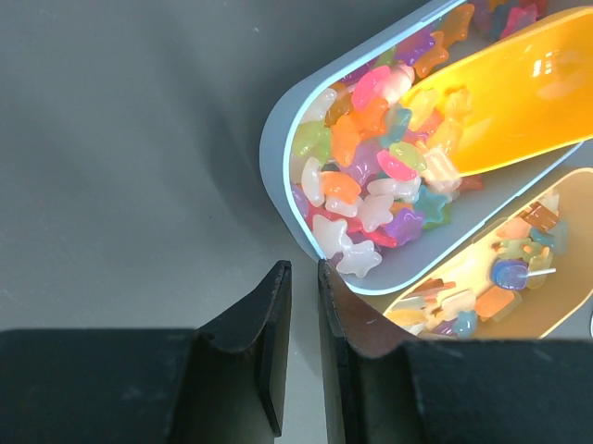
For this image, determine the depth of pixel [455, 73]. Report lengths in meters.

0.161 m.

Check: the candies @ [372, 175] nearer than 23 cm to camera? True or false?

True.

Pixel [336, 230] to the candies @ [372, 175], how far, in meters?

0.034 m.

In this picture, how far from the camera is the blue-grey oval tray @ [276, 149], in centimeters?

13.2 cm.

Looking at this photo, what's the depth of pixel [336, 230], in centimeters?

15.6 cm.

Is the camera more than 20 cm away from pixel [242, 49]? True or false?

False.

